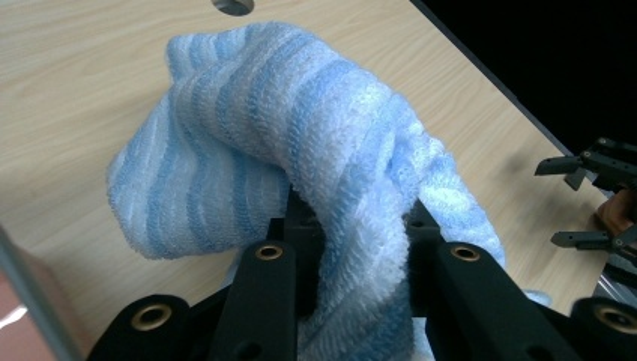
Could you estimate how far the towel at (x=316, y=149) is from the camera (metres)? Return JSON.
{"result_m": 0.079}
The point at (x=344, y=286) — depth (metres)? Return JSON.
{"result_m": 0.070}
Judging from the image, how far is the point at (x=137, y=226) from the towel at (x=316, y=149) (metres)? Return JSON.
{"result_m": 0.073}
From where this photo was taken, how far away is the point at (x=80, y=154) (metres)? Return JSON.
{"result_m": 0.260}
